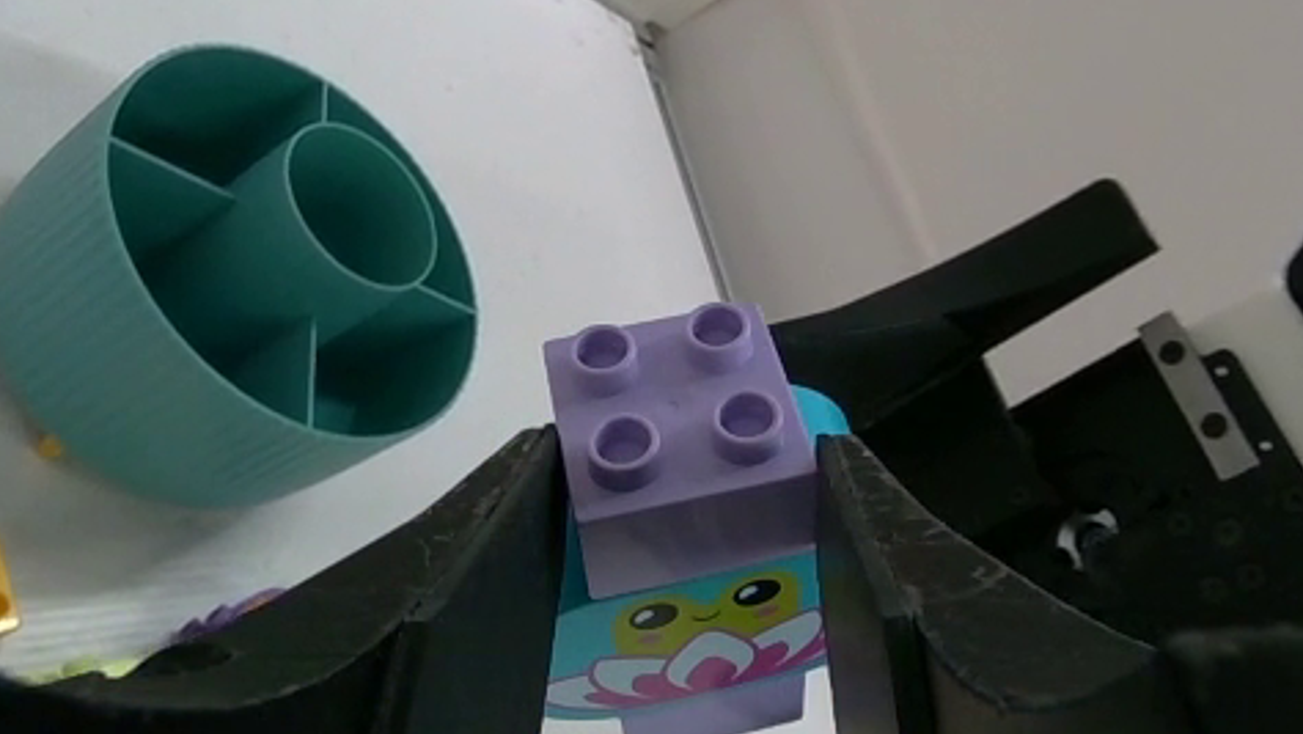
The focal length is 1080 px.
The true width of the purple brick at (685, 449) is 1.2 inches.
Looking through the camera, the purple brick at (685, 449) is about 5.4 inches away.
